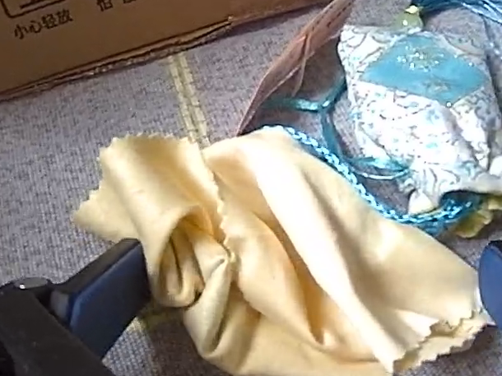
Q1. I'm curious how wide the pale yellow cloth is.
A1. I'd put it at 5.4 centimetres.

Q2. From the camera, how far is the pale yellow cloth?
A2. The depth is 13.4 centimetres.

